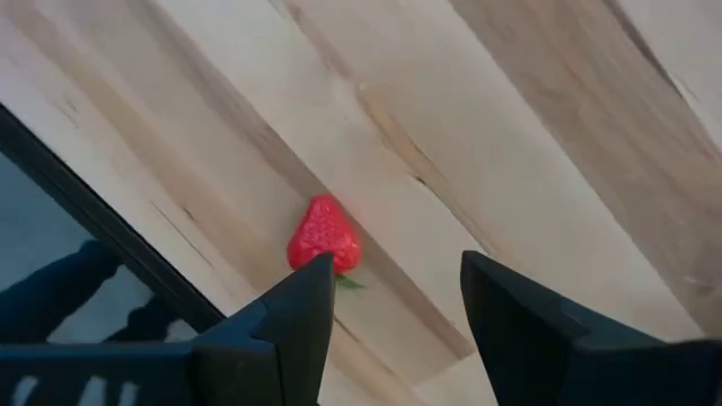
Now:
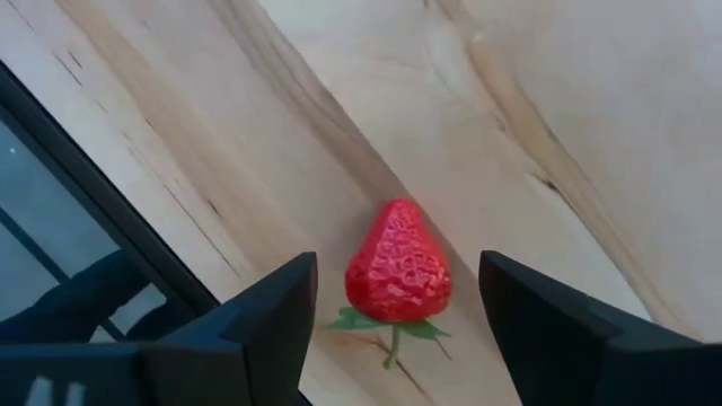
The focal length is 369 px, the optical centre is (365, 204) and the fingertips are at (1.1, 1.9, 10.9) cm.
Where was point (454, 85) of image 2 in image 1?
[351, 117]
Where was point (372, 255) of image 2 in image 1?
[303, 232]
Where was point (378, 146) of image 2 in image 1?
[305, 160]
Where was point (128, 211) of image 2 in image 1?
[120, 224]
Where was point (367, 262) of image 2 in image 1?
[298, 237]
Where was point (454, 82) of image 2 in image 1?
[351, 116]
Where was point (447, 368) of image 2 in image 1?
[365, 311]
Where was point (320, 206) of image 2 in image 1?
[268, 206]
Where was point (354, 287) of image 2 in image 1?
[290, 252]
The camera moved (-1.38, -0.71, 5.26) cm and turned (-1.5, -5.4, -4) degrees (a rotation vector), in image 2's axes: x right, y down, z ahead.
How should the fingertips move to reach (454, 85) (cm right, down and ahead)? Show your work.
Same point in image 1: (351, 117)
Lens distortion: small
Corrected for the turn = (351, 117) rotated by (1.5, 5.4, 4) degrees = (392, 107)
Shift in x = 392 − 454 = -62 px
Pixels from centre = 392 − 365 = 27 px
Depth = (focal length × move right − pixels from centre × move ahead) / shift = (369 × (-1.38) − 27 × 5.26) / (-62) = (-509.22 − 142.02) / (-62) = -651.24 / (-62) = 10.5 cm
Right of the camera = (x − centre x) × depth / focal length = (454 − 365) × 10.5 / 369 = 2.5 cm
Down from the camera = (y − centre y) × depth / focal length = (85 − 204) × 10.5 / 369 = -3.4 cm
Offset = (right, down, depth) − fingertips = (2.5, -3.4, 10.5) − (1.1, 1.9, 10.9) = (1.4, -5.3, -0.4) cm
Would the fingertips close on that exact spot? no
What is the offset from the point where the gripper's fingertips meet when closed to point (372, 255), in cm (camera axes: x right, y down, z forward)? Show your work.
Same point in image 1: (303, 232)
Lens distortion: small
Corrected for the turn = (303, 232) rotated by (1.5, 5.4, 4) degrees = (337, 219)
Shift in y = 219 − 255 = -36 px
Pixels from centre = 219 − 204 = 15 px
Depth = (focal length × move down − pixels from centre × move ahead) / shift = (369 × (-0.71) − 15 × 5.26) / (-36) = (-261.99 − 78.9) / (-36) = -340.89 / (-36) = 9.5 cm
Right of the camera = (x − centre x) × depth / focal length = (372 − 365) × 9.5 / 369 = 0.2 cm
Down from the camera = (y − centre y) × depth / focal length = (255 − 204) × 9.5 / 369 = 1.3 cm
Offset = (right, down, depth) − fingertips = (0.2, 1.3, 9.5) − (1.1, 1.9, 10.9) = (-0.9, -0.6, -1.4) cm
Would the fingertips close on that exact spot? maybe
